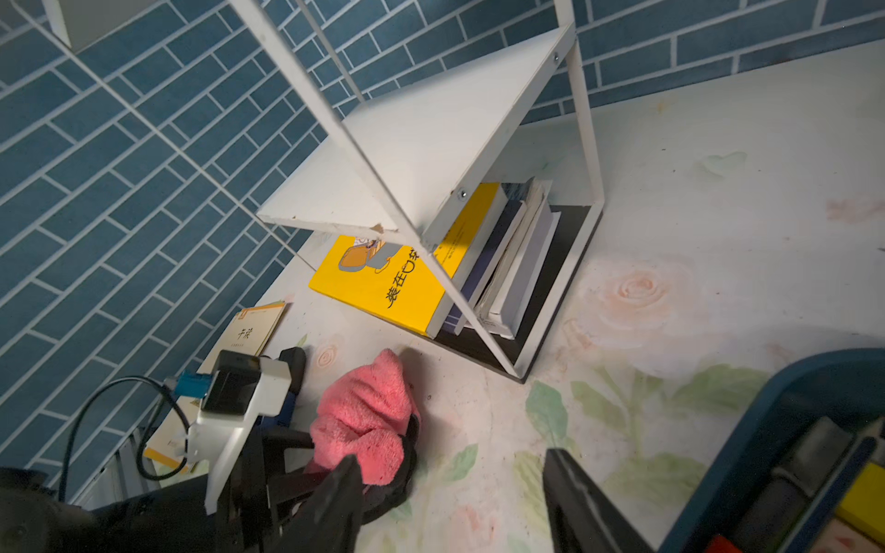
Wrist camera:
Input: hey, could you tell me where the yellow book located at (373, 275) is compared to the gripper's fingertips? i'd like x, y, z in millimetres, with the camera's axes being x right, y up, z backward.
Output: (-75, 61, -221)
